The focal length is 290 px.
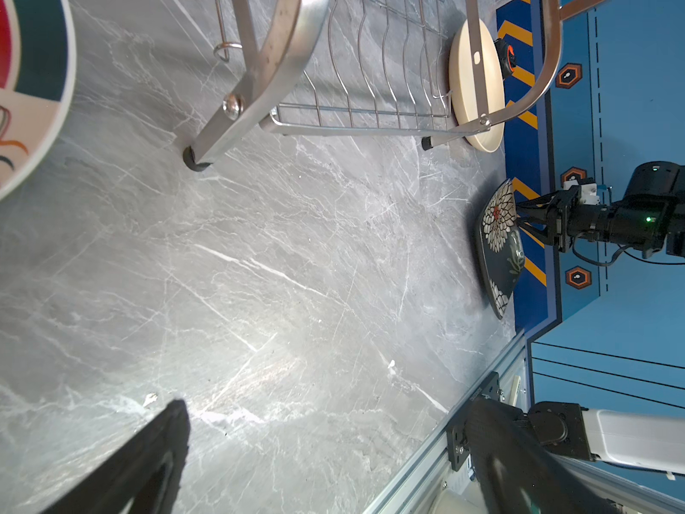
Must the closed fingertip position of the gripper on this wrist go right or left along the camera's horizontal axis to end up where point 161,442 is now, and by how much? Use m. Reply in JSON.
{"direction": "left", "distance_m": 0.044}

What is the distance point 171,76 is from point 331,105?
5.59 inches

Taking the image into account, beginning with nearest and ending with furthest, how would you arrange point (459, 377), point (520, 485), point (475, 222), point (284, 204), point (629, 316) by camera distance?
point (520, 485)
point (284, 204)
point (459, 377)
point (475, 222)
point (629, 316)

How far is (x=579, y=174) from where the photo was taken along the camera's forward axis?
620 mm

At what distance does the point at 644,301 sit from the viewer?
586 mm

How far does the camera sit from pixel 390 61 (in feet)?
1.129

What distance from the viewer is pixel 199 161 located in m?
0.175

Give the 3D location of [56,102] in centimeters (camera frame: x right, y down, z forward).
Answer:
(-13.1, -6.6, 12.5)

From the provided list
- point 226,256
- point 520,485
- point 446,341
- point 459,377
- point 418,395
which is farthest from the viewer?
point 459,377

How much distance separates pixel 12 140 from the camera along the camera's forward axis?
0.118 metres

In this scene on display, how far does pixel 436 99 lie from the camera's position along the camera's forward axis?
42.5 cm

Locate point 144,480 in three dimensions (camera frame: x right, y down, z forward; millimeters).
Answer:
(-49, 52, 70)

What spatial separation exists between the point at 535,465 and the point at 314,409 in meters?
0.216

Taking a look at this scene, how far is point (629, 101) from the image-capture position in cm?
55.7

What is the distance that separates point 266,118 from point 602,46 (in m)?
0.758

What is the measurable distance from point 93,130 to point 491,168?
0.619 m

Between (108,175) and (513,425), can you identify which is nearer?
(513,425)

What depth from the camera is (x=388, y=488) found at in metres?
0.338

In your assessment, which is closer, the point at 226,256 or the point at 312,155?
the point at 226,256

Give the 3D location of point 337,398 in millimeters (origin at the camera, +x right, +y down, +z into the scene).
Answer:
(-6, 128, 281)

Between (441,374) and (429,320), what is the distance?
85 millimetres

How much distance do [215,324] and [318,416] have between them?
0.131 m

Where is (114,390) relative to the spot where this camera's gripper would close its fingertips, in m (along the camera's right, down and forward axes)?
(-0.124, 0.021, 0.063)

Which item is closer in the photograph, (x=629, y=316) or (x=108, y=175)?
(x=108, y=175)

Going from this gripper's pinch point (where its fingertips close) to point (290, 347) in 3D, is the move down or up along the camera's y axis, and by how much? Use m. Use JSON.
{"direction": "down", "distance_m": 0.021}

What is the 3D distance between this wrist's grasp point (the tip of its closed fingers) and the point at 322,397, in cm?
18.7

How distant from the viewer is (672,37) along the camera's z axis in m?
0.511
